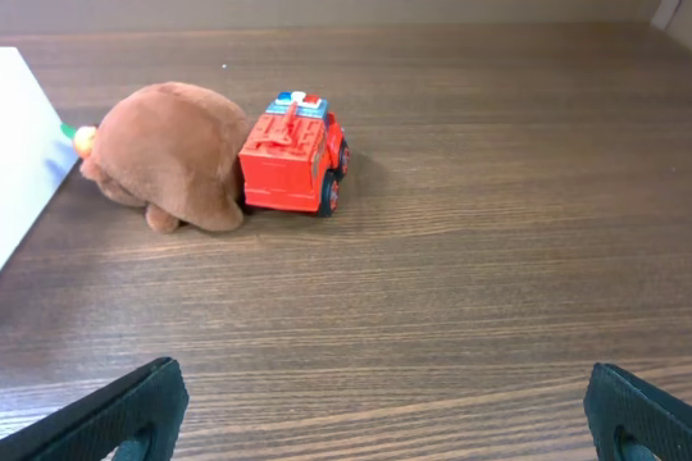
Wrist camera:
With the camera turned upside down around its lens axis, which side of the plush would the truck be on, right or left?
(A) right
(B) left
(B)
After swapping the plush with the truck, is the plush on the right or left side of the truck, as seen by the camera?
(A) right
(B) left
(A)
